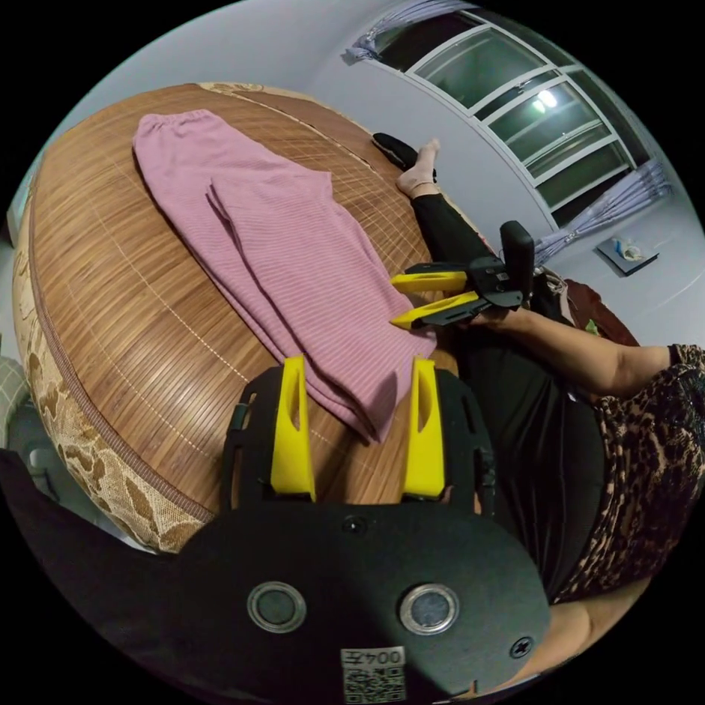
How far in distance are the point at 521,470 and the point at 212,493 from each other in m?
0.392

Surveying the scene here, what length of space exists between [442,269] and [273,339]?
261mm

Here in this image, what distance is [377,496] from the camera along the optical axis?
20.1 cm

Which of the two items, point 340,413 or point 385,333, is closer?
point 340,413

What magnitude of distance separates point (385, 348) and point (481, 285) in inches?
6.41

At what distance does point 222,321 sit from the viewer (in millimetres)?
175

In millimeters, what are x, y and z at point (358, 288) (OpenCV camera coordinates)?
(8, -86, 274)

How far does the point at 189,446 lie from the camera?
124mm

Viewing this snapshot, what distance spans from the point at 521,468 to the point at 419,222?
649mm

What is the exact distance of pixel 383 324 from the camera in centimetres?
28.1

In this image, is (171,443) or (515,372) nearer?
(171,443)

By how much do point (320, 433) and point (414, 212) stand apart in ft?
2.224

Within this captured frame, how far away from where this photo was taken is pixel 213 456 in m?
0.132

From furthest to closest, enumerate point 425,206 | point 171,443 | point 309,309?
point 425,206 → point 309,309 → point 171,443

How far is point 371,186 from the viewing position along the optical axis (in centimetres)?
47.3

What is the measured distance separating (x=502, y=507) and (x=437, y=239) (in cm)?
60.8

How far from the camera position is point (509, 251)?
0.207 meters

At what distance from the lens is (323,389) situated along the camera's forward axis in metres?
0.201

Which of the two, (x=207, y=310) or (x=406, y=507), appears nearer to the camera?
(x=406, y=507)

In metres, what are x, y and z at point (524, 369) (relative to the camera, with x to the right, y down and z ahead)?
(0.317, 0.029, 0.314)

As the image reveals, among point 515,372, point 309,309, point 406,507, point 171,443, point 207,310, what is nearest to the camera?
point 406,507

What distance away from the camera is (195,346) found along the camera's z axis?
6.00 inches

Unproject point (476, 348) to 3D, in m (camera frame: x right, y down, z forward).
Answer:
(0.246, -0.009, 0.377)
